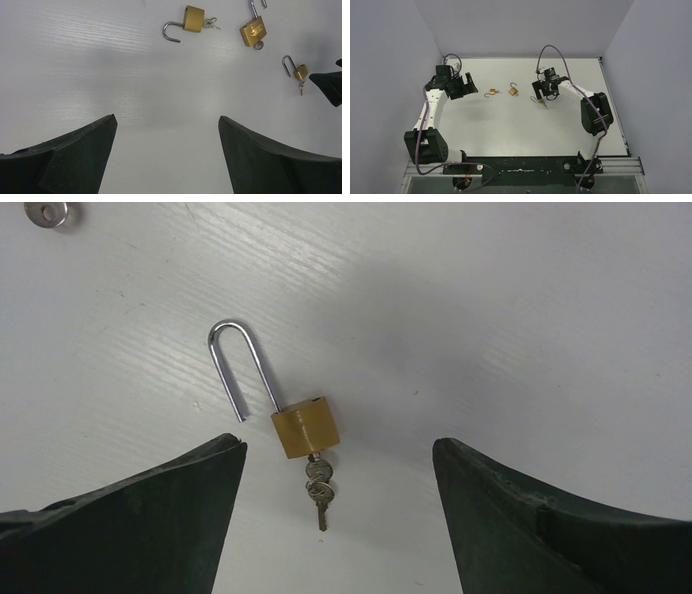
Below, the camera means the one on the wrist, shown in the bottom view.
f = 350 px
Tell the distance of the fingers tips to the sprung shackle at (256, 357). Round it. About 7 centimetres
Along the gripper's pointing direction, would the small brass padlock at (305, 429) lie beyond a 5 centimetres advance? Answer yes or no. No
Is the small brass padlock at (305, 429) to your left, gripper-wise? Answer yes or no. Yes
